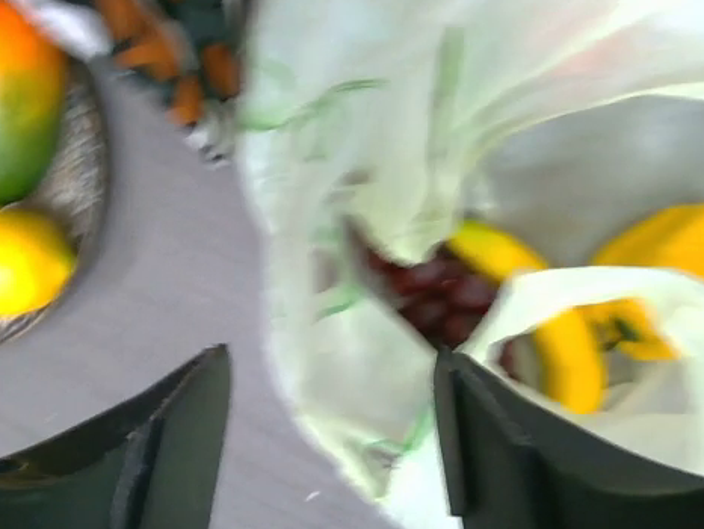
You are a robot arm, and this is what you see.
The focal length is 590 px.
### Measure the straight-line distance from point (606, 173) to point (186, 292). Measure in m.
0.279 meters

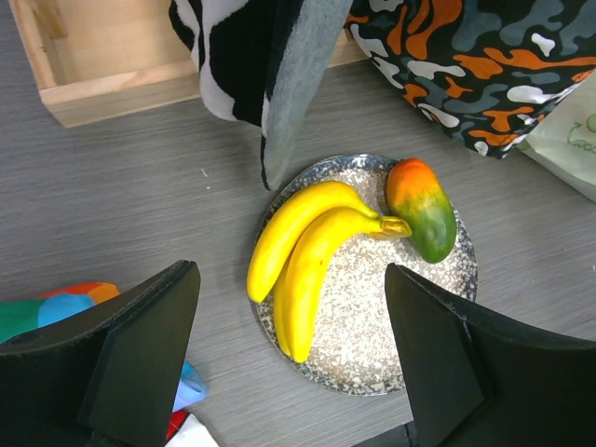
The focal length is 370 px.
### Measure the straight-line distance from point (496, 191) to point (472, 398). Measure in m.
0.487 meters

